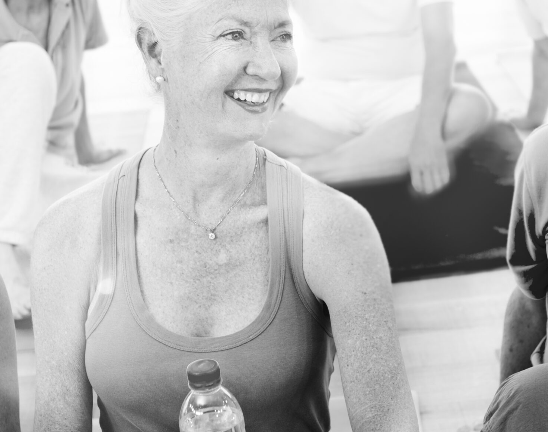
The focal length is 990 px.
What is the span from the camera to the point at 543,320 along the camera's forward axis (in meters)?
1.93

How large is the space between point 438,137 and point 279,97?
182 cm

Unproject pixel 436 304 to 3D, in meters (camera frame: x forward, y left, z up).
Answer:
(3.29, -0.54, -0.29)

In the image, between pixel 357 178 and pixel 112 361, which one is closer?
pixel 112 361

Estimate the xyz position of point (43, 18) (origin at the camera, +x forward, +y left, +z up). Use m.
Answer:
(3.11, 0.73, 0.62)

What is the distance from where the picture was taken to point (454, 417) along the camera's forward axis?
8.30 feet

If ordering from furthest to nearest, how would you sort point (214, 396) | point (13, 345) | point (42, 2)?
point (42, 2) > point (13, 345) > point (214, 396)

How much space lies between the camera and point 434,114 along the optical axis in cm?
325

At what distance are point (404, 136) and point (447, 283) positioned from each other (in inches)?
20.6

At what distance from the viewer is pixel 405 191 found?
3.32m

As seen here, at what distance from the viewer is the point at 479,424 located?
240 cm

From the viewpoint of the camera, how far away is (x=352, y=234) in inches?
59.7

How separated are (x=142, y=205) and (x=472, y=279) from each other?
200cm

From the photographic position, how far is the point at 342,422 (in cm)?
257

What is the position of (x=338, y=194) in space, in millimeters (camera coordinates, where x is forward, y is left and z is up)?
(1559, -102, 35)

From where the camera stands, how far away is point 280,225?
1524mm

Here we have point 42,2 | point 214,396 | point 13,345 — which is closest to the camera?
point 214,396

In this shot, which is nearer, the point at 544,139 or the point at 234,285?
the point at 234,285

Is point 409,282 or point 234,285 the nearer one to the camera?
point 234,285

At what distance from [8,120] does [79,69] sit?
0.90 feet

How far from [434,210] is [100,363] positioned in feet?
6.64

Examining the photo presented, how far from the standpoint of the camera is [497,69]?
3264mm

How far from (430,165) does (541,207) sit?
4.88ft
